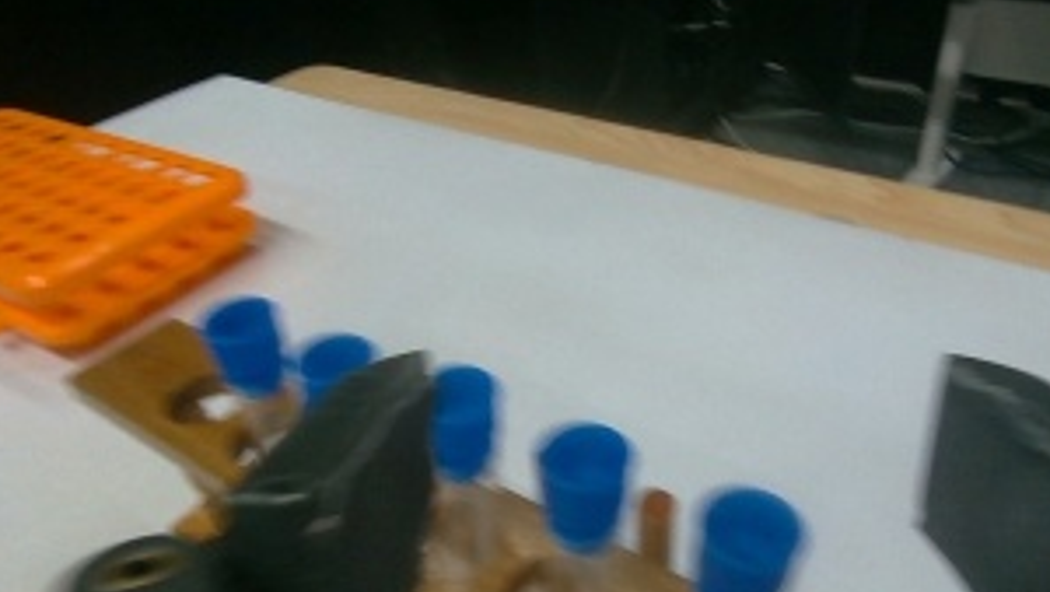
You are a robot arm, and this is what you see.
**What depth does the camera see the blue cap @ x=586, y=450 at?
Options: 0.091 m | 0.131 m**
0.131 m

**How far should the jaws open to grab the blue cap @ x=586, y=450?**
0.013 m.

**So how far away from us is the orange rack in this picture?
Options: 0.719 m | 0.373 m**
0.373 m

